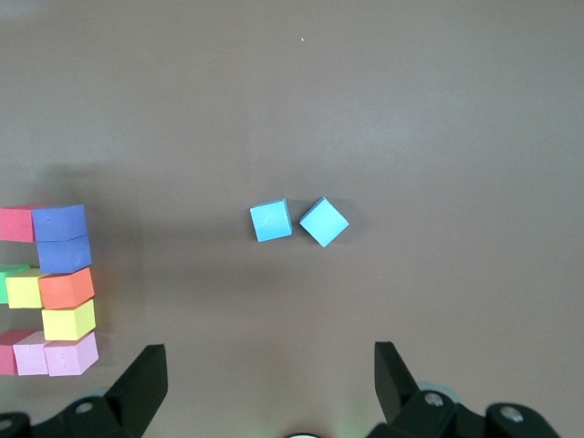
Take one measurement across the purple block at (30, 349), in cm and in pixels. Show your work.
True size ≈ 7.3 cm
Edge pixels: (30, 335), (32, 374)
Size in the image = √((32 − 30)² + (374 − 335)²) = 39 px
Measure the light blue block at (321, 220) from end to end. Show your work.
True size ≈ 6.6 cm
Edge pixels: (310, 208), (337, 236)
Size in the image = √((337 − 310)² + (236 − 208)²) = 39 px
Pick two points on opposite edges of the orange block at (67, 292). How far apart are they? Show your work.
True size ≈ 6.3 cm
Edge pixels: (64, 274), (70, 307)
Size in the image = √((70 − 64)² + (307 − 274)²) = 34 px
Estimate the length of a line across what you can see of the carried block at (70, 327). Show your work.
True size ≈ 6.0 cm
Edge pixels: (66, 309), (73, 339)
Size in the image = √((73 − 66)² + (339 − 309)²) = 31 px
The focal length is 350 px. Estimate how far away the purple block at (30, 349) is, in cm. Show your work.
Distance from the camera = focal length × true size / size in the image = 350 × 7.3 / 39 = 65.5 cm
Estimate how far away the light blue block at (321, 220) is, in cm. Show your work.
Distance from the camera = focal length × true size / size in the image = 350 × 6.6 / 39 = 59.2 cm
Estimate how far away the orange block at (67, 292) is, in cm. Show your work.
Distance from the camera = focal length × true size / size in the image = 350 × 6.3 / 34 = 64.9 cm
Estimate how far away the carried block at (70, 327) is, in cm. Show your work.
Distance from the camera = focal length × true size / size in the image = 350 × 6.0 / 31 = 67.7 cm
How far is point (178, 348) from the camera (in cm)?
71.8
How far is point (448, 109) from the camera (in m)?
0.616
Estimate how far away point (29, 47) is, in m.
0.642
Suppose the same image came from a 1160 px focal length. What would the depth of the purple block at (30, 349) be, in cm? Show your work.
Distance from the camera = focal length × true size / size in the image = 1160 × 7.3 / 39 = 217.1 cm
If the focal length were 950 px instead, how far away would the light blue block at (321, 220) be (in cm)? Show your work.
Distance from the camera = focal length × true size / size in the image = 950 × 6.6 / 39 = 160.8 cm
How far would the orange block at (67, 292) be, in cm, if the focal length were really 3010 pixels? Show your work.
Distance from the camera = focal length × true size / size in the image = 3010 × 6.3 / 34 = 557.7 cm
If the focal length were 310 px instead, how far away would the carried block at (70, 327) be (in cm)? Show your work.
Distance from the camera = focal length × true size / size in the image = 310 × 6.0 / 31 = 60.0 cm
